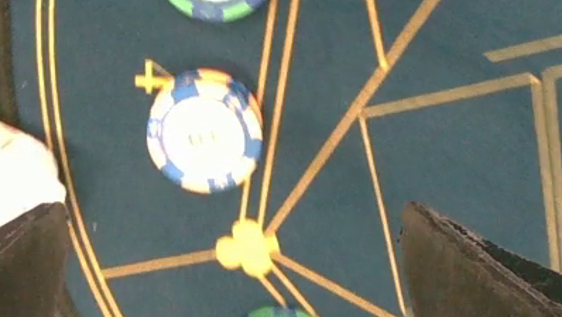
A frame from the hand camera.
<question>which one is more distant the surface at (86,288) or the surface at (534,316)</question>
<answer>The surface at (86,288)</answer>
<question>Which of the surface at (549,9) or the surface at (268,216) is the shorter distance from the camera?</question>
<answer>The surface at (549,9)</answer>
<question>The surface at (52,69) — depth?</question>
<answer>8.5 in</answer>
